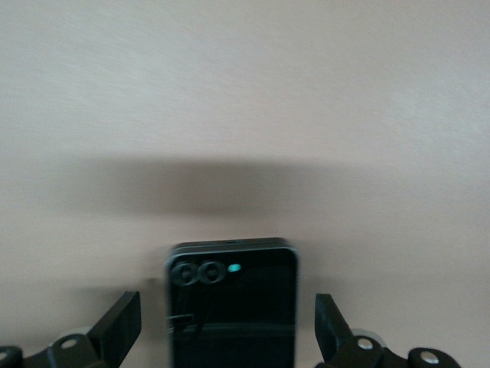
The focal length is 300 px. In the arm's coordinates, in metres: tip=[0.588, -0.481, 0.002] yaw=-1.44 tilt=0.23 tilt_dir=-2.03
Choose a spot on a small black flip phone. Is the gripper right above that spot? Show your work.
Small black flip phone: pixel (231, 310)
Where the gripper would land: (228, 299)
Gap right in the image ~ 0.000 m
Gap up in the image ~ 0.004 m
Image right, in the arm's axes = (cos(yaw), sin(yaw)) = (cos(-1.44), sin(-1.44)) = (0.130, -0.991)
Image up, in the arm's axes = (-sin(yaw), cos(yaw)) = (0.991, 0.130)
Move = gap right * image right + gap up * image up = 0.000 * (0.130, -0.991) + 0.004 * (0.991, 0.130) = (0.004, 0.001) m
Goal = tip + move = (0.588, -0.481) + (0.004, 0.001) = (0.592, -0.480) m
Distance to move = sqrt(0.004**2 + 0.001**2) = 0.004 m
Lined up (within 0.02 m)? 0.004 < 0.02, so yes
